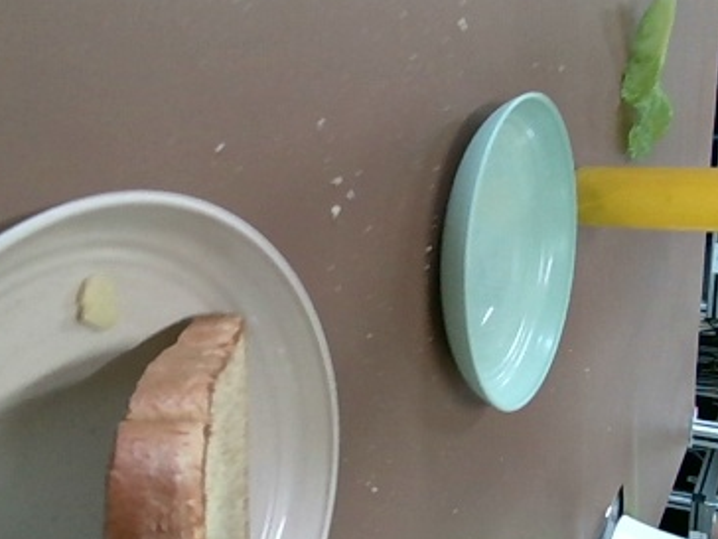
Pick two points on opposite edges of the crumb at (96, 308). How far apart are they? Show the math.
Physical size ≈ 1.7 cm
Endpoints: (96, 275), (96, 330)
Size in the image = 330 - 275 = 55 px
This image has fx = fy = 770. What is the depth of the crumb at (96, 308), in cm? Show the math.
Distance from the camera = focal length · physical size / size in the image = 770 · 1.7 / 55 = 23.8 cm
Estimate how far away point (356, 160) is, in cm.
35.4
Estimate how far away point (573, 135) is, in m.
0.624
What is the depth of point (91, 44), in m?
0.225
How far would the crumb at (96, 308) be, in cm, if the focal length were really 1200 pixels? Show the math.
Distance from the camera = focal length · physical size / size in the image = 1200 · 1.7 / 55 = 37.1 cm
